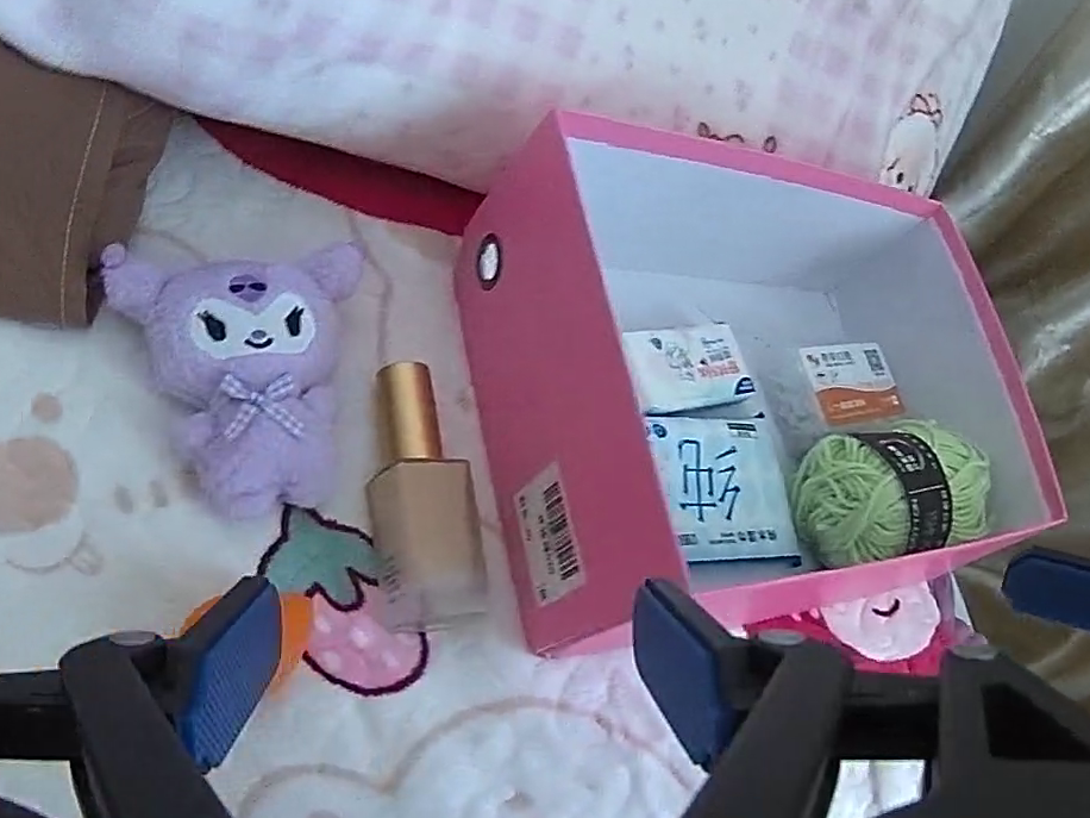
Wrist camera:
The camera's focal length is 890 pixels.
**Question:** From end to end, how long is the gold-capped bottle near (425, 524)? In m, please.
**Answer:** The longest side of the gold-capped bottle near (425, 524) is approximately 0.110 metres.

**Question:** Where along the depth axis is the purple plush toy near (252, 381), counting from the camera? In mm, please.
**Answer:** Relative to the camera, the purple plush toy near (252, 381) sits at a depth of 325 millimetres.

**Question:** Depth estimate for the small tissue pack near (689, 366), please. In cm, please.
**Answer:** Relative to the camera, the small tissue pack near (689, 366) sits at a depth of 43.9 centimetres.

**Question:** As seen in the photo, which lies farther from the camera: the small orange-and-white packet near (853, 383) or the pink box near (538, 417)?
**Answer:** Between the small orange-and-white packet near (853, 383) and the pink box near (538, 417), the more distant from the lens is the small orange-and-white packet.

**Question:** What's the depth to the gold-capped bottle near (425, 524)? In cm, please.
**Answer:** From the lens, the gold-capped bottle near (425, 524) is about 34.0 centimetres away.

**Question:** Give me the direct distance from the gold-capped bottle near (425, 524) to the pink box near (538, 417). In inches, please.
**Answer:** The vector from the gold-capped bottle near (425, 524) to the pink box near (538, 417) has a length of 2.4 inches.

